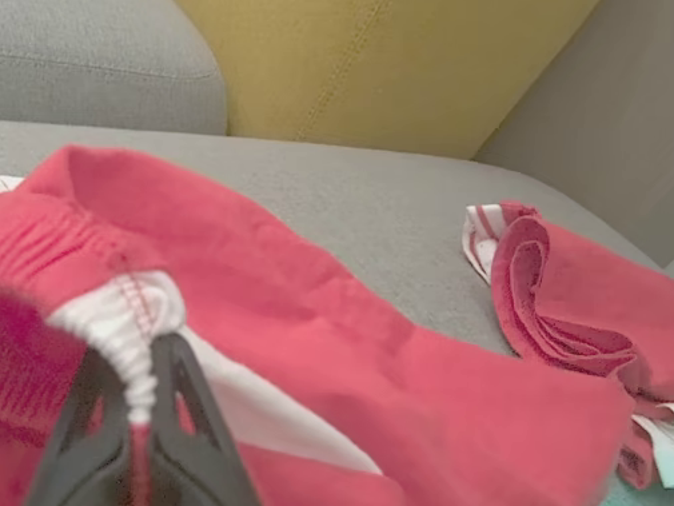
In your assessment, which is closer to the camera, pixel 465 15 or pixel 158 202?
pixel 158 202

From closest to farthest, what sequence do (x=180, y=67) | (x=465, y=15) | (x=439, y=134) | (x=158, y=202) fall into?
(x=158, y=202), (x=180, y=67), (x=465, y=15), (x=439, y=134)

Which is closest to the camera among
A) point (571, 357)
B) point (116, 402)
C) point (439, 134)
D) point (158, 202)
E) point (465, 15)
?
point (116, 402)

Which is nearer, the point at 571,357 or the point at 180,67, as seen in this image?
the point at 571,357

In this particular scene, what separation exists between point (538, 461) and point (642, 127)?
2.065ft

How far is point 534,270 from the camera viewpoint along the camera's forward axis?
0.387 metres

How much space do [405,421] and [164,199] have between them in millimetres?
80

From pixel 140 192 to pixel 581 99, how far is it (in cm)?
72.4

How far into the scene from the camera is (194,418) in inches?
3.27

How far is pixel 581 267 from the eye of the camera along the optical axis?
0.387m

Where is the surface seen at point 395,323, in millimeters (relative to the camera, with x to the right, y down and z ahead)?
(18, 23, 226)

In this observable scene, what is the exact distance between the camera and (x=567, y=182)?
0.819 m

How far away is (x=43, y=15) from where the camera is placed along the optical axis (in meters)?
0.486

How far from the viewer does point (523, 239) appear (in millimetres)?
389

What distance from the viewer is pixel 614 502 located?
1.056 ft

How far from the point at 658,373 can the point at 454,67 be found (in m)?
0.406

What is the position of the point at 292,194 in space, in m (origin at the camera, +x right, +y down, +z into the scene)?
(-0.026, -0.035, 0.397)

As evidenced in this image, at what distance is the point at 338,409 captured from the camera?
0.157 m

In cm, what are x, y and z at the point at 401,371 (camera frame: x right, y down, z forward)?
(2.0, 3.8, 22.3)

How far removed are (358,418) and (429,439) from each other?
23mm

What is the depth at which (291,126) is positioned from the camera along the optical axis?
0.663m

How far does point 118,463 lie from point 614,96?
794mm

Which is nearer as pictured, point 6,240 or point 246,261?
point 6,240
